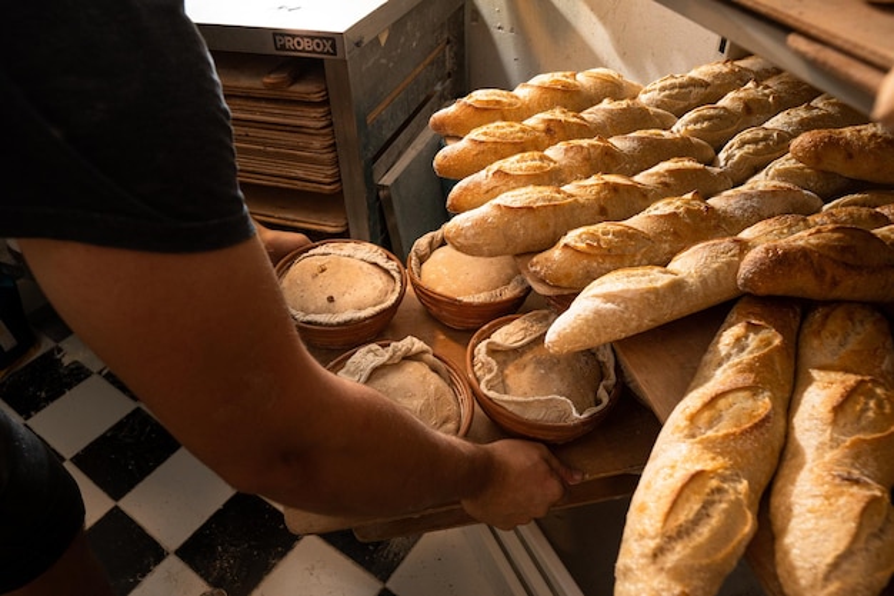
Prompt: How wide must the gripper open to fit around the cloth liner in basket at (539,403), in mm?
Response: About 203 millimeters, judging by the image.

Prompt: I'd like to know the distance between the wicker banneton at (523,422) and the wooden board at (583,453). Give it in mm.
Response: Looks like 96 millimeters.

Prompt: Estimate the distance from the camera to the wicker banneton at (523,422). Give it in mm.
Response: It's roughly 1065 millimeters from the lens.

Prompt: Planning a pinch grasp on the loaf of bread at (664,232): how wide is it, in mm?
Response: 77 millimeters or so.

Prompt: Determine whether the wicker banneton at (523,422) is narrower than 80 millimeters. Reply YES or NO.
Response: NO

